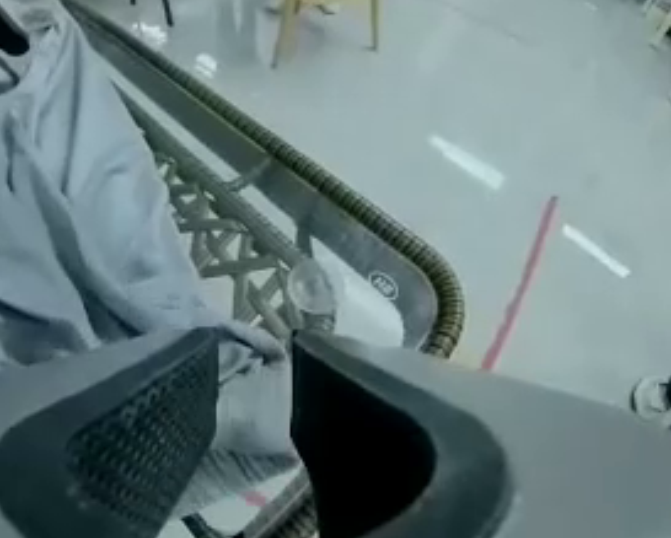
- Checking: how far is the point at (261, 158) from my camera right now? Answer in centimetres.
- 24.4 centimetres
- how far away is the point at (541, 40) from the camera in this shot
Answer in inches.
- 73.7 inches
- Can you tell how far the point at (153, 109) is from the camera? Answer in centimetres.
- 25.4 centimetres
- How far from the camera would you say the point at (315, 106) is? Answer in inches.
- 48.9 inches
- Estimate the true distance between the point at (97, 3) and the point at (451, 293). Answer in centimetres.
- 211.2 centimetres
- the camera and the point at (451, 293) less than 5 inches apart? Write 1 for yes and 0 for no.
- 0
